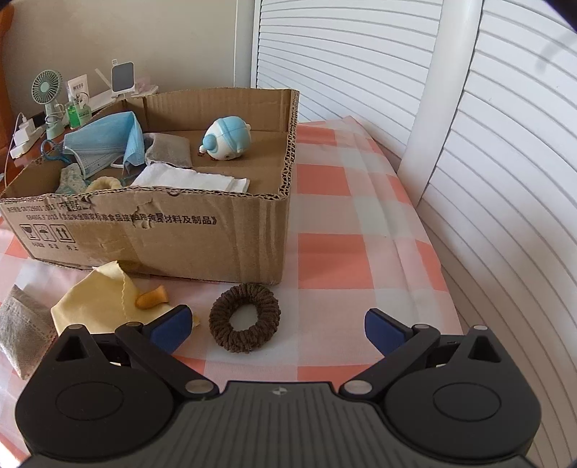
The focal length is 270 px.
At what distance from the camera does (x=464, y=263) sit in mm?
264

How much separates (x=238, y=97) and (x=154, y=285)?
0.26 metres

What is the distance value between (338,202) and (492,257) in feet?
0.60

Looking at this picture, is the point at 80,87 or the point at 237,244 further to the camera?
the point at 80,87

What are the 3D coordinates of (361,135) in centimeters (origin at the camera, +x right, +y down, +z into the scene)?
(12.8, -17.5, 38.1)

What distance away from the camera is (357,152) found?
0.34m

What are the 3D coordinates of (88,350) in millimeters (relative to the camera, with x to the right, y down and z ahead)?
(-57, 31, 61)

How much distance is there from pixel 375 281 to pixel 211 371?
5.23 inches

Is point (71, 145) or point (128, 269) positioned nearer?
point (128, 269)

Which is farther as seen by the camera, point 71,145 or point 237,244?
point 71,145

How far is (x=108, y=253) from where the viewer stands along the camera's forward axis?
0.17 m

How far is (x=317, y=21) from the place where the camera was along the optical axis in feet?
1.37

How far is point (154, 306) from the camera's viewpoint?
169mm

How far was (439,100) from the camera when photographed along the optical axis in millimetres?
229

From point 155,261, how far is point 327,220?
0.15 metres

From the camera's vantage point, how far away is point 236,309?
0.17 m

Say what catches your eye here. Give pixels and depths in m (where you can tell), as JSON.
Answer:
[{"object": "blue-and-white toy", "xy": [227, 139], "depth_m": 0.247}, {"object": "grey pouch", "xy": [22, 324]}, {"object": "brown scrunchie", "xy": [245, 319], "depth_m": 0.170}, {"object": "blue face mask", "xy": [105, 144], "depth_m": 0.248}, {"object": "cardboard box", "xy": [180, 238], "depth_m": 0.150}, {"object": "yellow cloth", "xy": [97, 299], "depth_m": 0.152}]

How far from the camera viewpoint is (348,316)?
174mm
